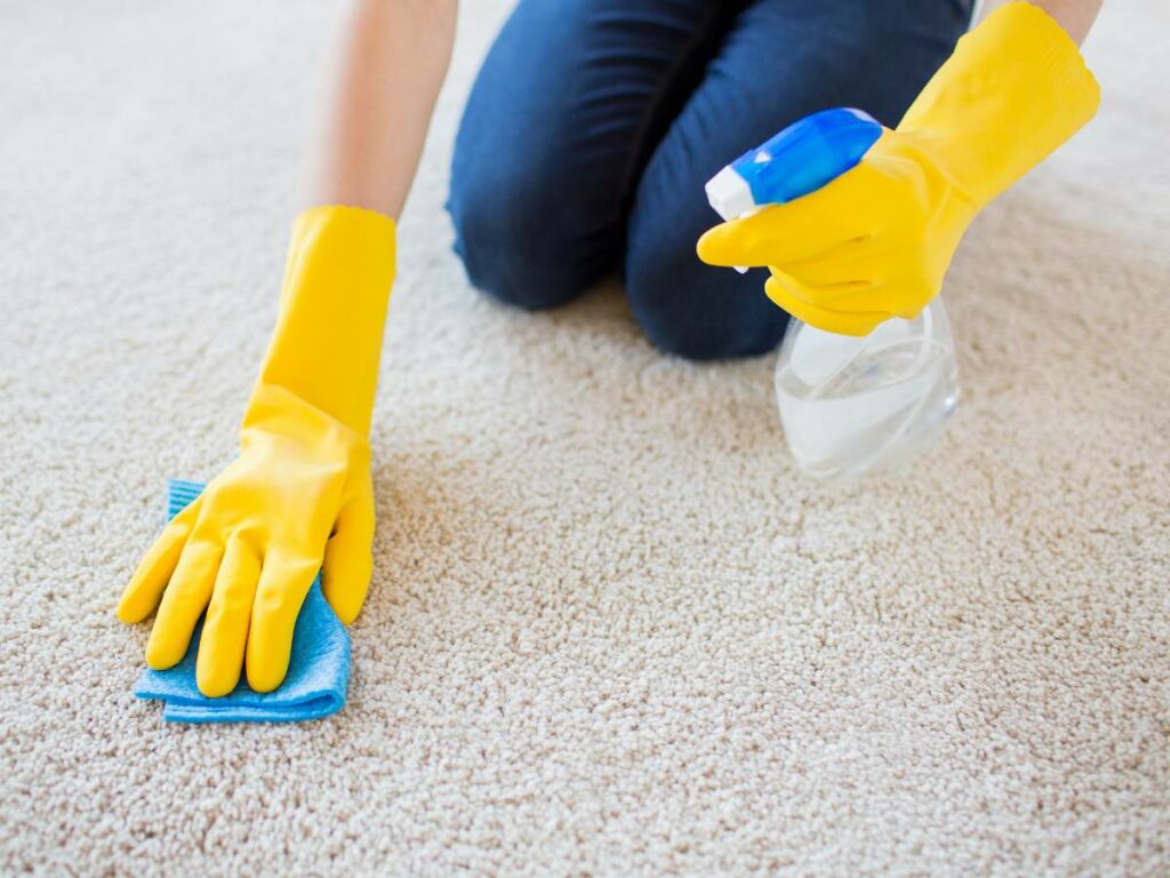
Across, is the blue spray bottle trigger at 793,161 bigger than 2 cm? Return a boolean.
True
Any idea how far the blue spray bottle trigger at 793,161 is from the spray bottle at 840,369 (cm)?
21.3
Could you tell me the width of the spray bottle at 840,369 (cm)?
10.4
